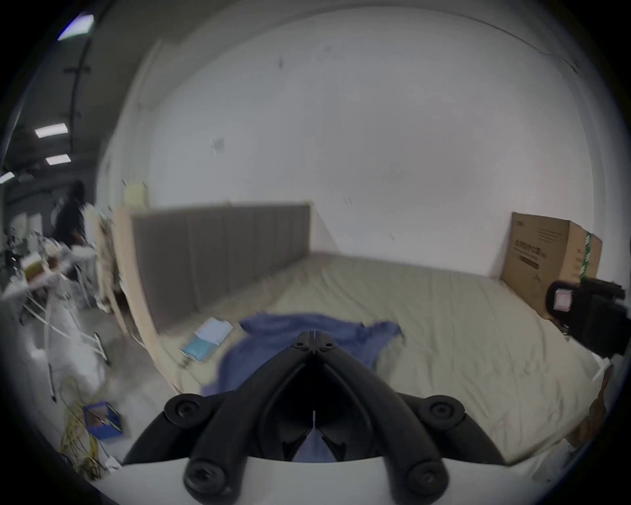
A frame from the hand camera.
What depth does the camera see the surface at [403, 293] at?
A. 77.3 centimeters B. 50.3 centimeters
A
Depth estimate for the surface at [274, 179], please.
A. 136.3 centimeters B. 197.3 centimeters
A
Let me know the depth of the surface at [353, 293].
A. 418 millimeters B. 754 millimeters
B
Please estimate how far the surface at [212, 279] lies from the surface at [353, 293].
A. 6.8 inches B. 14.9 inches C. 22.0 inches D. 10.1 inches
C
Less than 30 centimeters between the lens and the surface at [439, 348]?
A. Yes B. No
B
